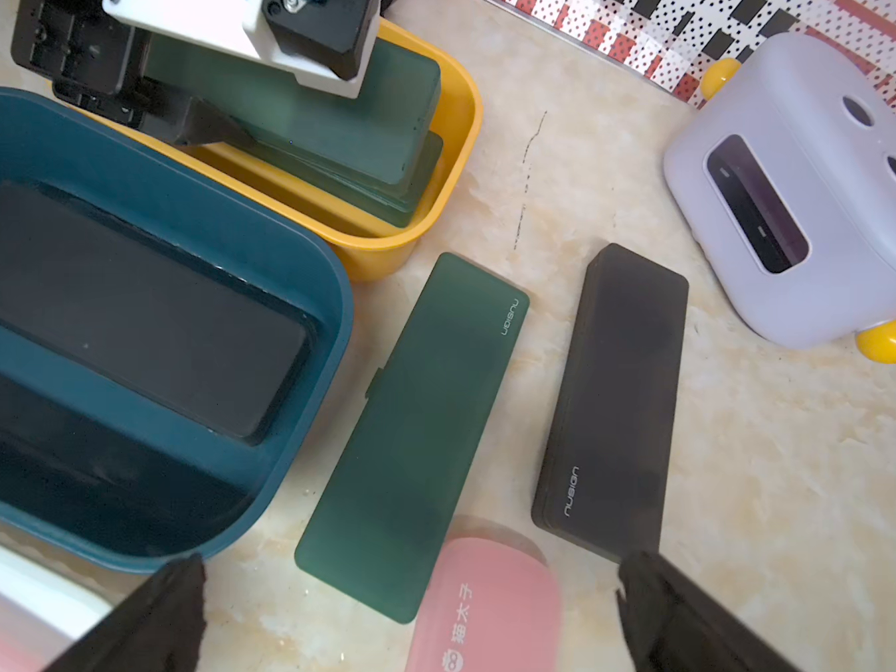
Operator: Advance the TCP 20 centimeters along its approach direction: would it remain short of the green case at (x=374, y=533)? Answer yes or no.
Robot: No.
Operator: In the approach direction, what's the distance between the fingertips and the black case at (x=605, y=467)?
Robot: 14.9 centimeters.
Operator: Sideways distance, fingertips to the black case at (x=605, y=467)?
Robot: Right by 11.8 centimeters.
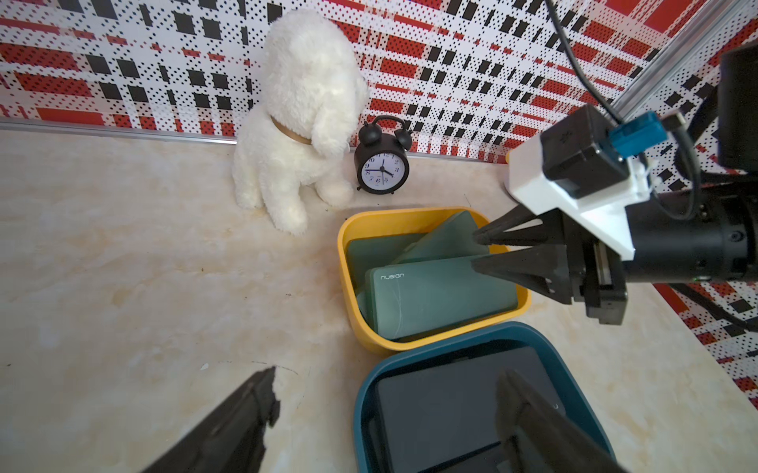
Operator: Advance the TCP 9 centimeters along its approach direction: would it remain short of the blue tub at (x=509, y=336)? Answer yes or no.
Robot: Yes.
Operator: In the approach direction, what's the distance between the fingertips and the yellow tub at (x=409, y=220)?
Robot: 27.8 centimeters.
Operator: Sideways distance, fingertips to the yellow tub at (x=409, y=220)?
Robot: Right by 3.7 centimeters.
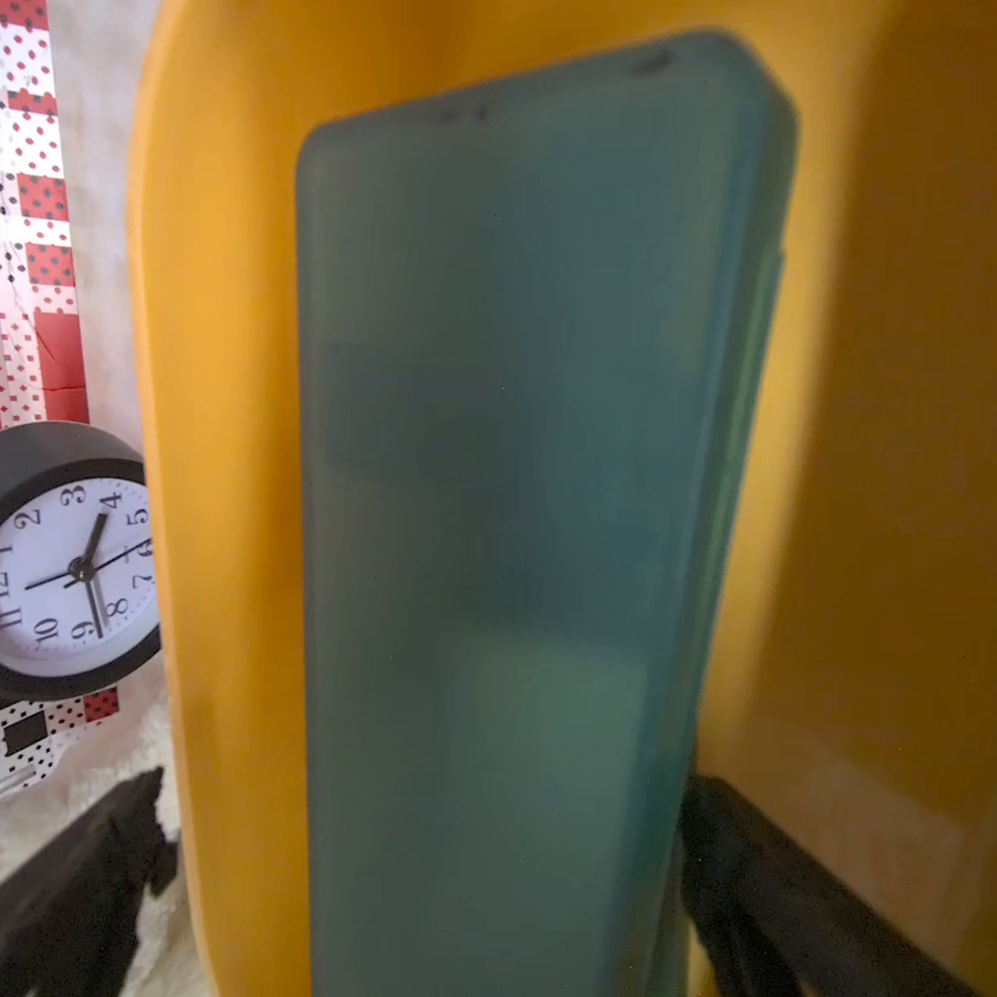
Operator: Advance the TCP 22 centimeters along its approach direction: would it remain short of the alarm clock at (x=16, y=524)? Answer yes or no.
Robot: No.
Operator: In the approach direction, what's the distance between the fingertips and the green case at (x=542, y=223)?
Robot: 1.3 centimeters.
Operator: Sideways distance, fingertips to the yellow tub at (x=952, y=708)?
Robot: Right by 8.7 centimeters.
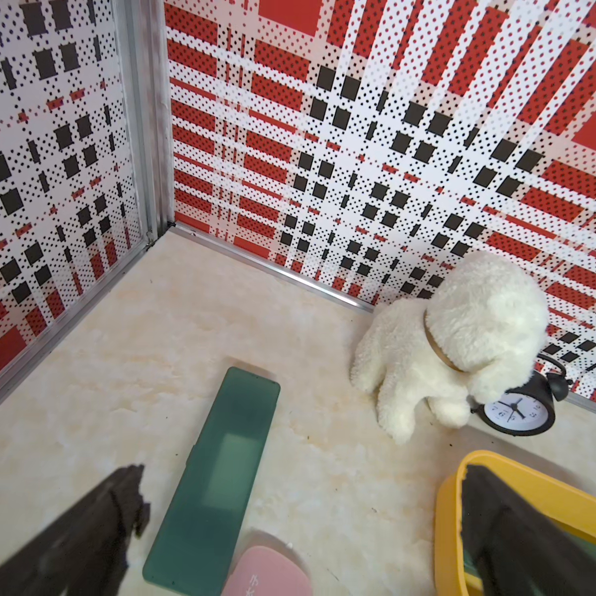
Operator: Advance the TCP 20 centimeters along its approach direction: would it remain short of the green case at (x=192, y=549)? Answer yes or no.
Robot: No.
Operator: In the approach direction, what's the distance between the fingertips and the pink case at (x=265, y=574)?
Robot: 9.9 centimeters.
Operator: Sideways distance, fingertips to the green case at (x=192, y=549)?
Robot: Left by 9.3 centimeters.
